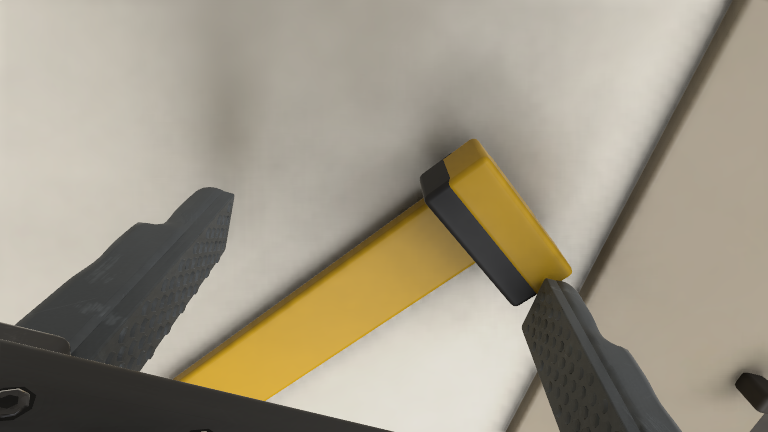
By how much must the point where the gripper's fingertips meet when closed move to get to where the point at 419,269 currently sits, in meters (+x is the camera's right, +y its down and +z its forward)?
(0.012, 0.004, 0.021)

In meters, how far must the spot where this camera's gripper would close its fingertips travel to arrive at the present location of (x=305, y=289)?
0.04

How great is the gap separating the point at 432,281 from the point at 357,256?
0.03 m

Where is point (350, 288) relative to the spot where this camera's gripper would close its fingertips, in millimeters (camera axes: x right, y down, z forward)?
(-12, 11, 24)

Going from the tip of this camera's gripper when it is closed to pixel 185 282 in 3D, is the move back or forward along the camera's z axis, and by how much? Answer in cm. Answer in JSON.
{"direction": "back", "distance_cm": 3.7}

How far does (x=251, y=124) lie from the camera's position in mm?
161

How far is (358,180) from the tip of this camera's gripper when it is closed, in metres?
0.03

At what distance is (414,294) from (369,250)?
0.03 m

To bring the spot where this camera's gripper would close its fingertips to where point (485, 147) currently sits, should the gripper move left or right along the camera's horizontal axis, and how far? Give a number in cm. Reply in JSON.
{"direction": "right", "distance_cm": 3.3}

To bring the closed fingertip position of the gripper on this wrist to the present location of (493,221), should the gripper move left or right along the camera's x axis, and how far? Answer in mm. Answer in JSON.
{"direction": "right", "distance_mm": 31}

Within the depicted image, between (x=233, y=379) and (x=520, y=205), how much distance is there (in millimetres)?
131

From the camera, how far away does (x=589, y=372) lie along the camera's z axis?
11.5 cm

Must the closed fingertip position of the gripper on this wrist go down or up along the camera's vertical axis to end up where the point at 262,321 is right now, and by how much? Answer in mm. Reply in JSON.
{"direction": "down", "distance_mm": 25}

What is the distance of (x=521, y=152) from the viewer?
0.16 metres

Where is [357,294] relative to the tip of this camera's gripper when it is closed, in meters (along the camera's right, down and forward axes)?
(-0.010, 0.014, 0.025)

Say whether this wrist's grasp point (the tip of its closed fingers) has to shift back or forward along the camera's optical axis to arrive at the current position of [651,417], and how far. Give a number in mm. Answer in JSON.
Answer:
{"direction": "back", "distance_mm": 50}

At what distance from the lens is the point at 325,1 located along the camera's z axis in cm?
14.6

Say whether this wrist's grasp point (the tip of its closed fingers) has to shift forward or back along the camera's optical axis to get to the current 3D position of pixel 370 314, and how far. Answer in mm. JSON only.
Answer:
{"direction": "forward", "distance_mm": 30}

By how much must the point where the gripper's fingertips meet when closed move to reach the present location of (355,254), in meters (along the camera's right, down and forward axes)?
(-0.010, -0.001, 0.019)

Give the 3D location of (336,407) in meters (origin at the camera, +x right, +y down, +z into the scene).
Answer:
(-0.020, 0.082, 0.211)
